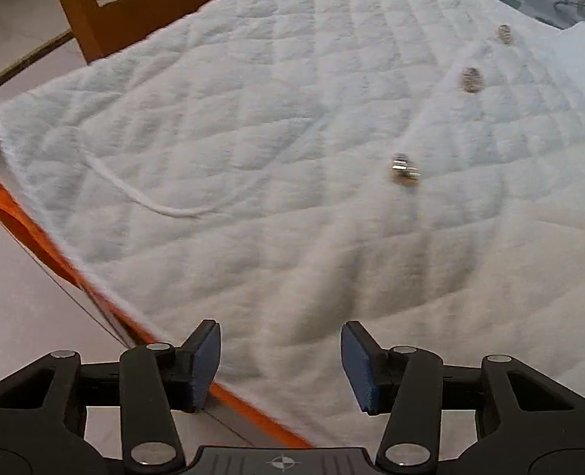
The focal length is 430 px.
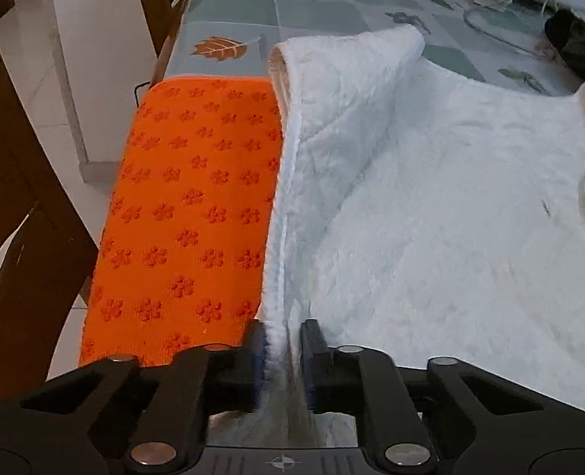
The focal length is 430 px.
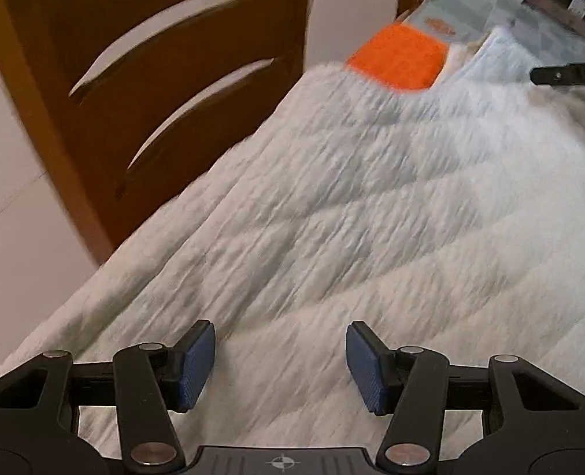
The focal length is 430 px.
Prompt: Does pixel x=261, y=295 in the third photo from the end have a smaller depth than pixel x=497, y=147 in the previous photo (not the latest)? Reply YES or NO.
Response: YES

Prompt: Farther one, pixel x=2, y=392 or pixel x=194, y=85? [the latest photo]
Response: Pixel x=194, y=85

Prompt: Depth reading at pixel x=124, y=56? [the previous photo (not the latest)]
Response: 94.7 centimetres

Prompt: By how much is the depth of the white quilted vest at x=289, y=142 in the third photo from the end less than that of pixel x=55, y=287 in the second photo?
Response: 7.6 centimetres

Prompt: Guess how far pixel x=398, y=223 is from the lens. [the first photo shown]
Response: 24.8 centimetres

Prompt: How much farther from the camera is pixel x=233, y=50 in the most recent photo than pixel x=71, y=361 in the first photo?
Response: 37.6 centimetres

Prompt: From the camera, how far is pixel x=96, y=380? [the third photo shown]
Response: 8.9 centimetres

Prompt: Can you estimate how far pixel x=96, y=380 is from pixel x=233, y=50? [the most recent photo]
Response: 45.0 centimetres

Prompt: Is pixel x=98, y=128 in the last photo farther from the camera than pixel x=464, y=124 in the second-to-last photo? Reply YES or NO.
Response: YES

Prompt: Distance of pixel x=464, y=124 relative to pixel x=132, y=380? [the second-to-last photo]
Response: 25.7 centimetres

